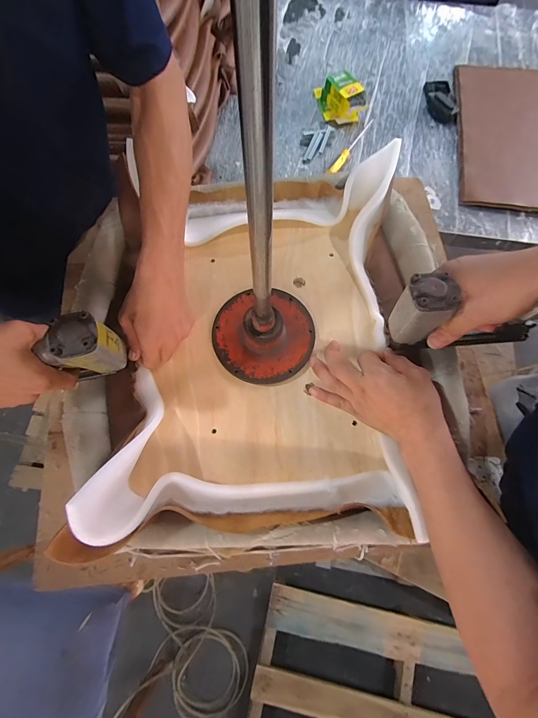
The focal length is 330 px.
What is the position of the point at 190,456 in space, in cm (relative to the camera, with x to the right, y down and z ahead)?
(-10.4, 13.0, 43.4)

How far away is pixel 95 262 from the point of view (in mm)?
488

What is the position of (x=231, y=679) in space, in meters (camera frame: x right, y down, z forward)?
(-0.144, 1.247, 1.273)

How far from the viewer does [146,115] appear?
389mm

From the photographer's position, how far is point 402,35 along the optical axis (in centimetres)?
118.1

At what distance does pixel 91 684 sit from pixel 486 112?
186.3cm

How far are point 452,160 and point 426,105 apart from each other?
9.32 inches

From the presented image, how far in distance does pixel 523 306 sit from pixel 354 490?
0.275 meters

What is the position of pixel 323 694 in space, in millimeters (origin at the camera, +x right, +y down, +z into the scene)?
(192, 1184, 1154)

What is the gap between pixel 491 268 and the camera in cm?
33.3

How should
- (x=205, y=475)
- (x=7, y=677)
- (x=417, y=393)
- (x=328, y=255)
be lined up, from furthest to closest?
1. (x=7, y=677)
2. (x=328, y=255)
3. (x=205, y=475)
4. (x=417, y=393)

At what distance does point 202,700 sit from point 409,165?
2.004 meters

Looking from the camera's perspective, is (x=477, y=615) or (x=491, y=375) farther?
(x=491, y=375)

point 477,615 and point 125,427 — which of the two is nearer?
point 477,615

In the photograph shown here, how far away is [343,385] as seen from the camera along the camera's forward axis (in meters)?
0.423

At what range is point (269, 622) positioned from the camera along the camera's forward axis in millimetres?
1194

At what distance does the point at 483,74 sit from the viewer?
111.4 cm

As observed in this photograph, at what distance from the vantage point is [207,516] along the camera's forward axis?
0.388 meters

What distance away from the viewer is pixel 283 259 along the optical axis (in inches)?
20.46

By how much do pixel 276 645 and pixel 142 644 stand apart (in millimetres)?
639

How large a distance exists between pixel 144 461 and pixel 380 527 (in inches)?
11.89

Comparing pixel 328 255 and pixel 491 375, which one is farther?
pixel 491 375

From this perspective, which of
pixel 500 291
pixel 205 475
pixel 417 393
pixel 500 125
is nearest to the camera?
pixel 500 291
